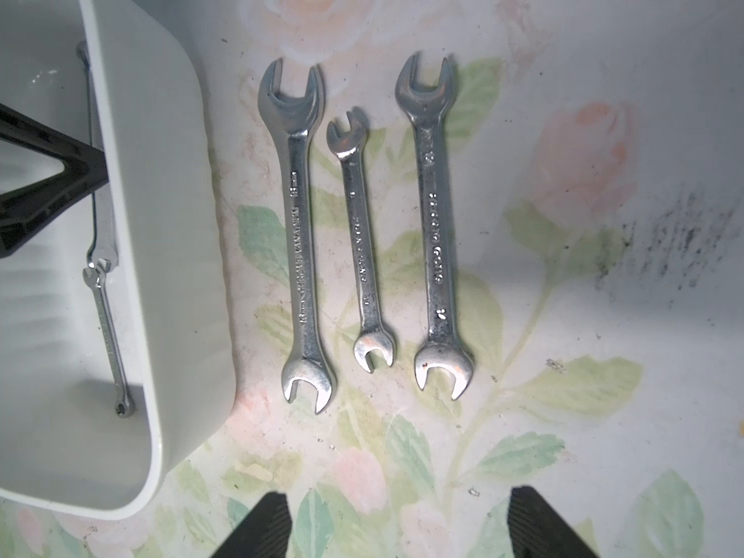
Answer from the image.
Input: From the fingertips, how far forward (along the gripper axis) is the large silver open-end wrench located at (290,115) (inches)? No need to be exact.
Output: 5
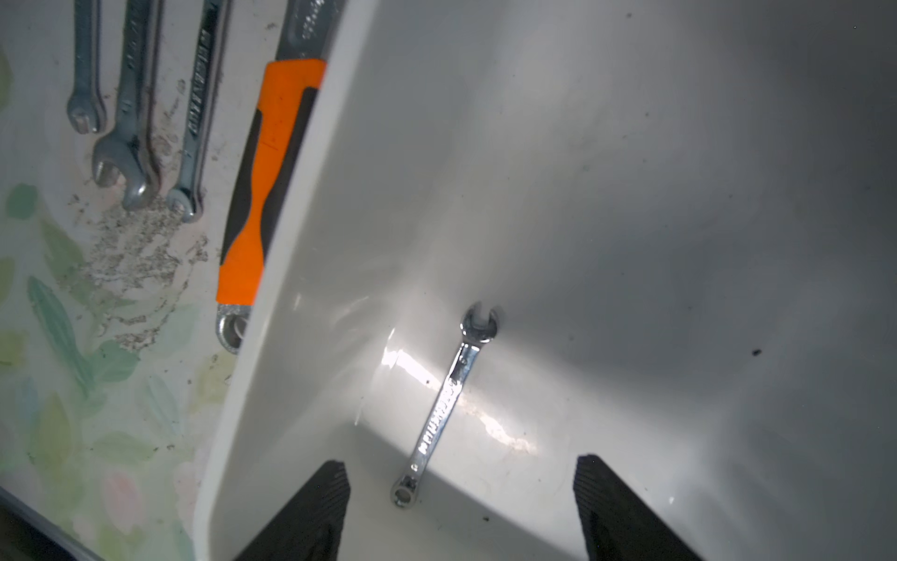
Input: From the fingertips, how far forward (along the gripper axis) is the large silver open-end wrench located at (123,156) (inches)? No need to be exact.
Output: 4
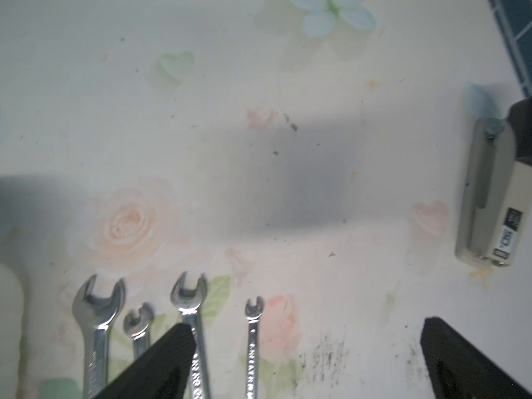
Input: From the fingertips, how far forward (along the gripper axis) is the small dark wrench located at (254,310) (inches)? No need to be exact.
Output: 3
